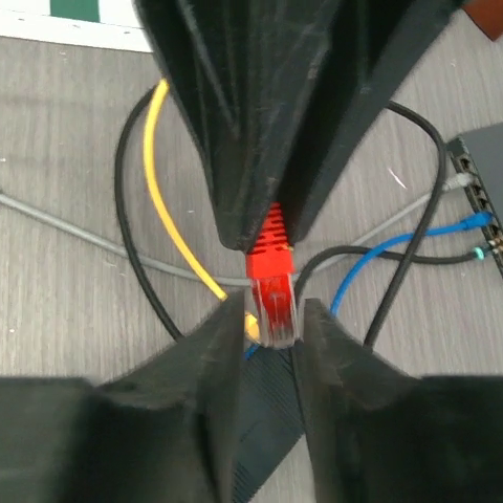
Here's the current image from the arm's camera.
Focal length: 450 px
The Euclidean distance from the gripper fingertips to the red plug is 0.018 m.
